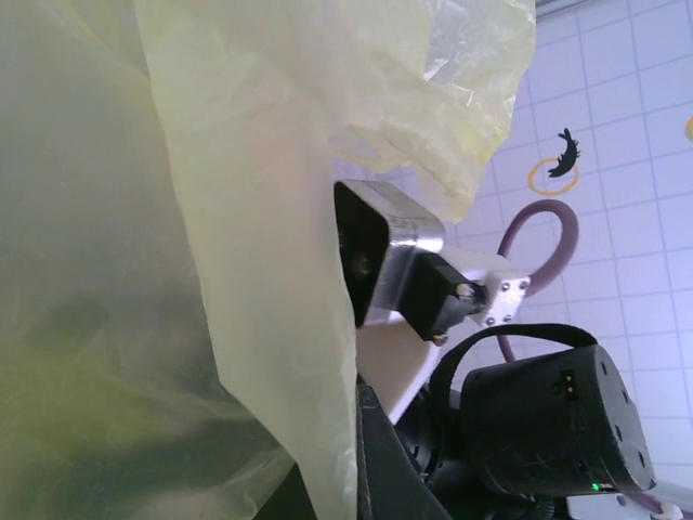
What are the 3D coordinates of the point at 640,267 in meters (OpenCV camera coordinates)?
(0.484, 0.008, 0.688)

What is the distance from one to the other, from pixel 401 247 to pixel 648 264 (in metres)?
0.733

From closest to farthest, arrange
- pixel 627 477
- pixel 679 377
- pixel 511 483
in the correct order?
1. pixel 627 477
2. pixel 511 483
3. pixel 679 377

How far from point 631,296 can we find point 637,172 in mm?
202

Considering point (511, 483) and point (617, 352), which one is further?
point (617, 352)

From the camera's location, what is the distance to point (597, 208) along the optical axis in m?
0.707

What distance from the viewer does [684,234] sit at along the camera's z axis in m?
0.664

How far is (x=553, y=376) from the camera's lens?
0.555ft

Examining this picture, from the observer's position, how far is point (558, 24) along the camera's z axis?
713mm

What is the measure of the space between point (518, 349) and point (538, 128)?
1.266ft

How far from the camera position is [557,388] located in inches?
6.52

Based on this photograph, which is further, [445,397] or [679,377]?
[679,377]

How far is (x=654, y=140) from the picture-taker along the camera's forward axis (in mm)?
672

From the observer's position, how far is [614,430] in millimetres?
152

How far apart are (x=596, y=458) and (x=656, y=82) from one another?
74.4 centimetres

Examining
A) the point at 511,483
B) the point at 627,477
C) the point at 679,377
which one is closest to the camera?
the point at 627,477

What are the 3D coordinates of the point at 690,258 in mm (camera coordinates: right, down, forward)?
(545, -6, 662)

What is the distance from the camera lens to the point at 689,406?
2.206 feet

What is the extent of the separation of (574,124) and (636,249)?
232 mm

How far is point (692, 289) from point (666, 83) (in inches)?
12.88

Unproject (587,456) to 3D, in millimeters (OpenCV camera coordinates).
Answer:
(88, 71, 153)

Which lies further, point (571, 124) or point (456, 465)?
point (571, 124)

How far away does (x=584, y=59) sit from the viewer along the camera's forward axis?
0.702 metres
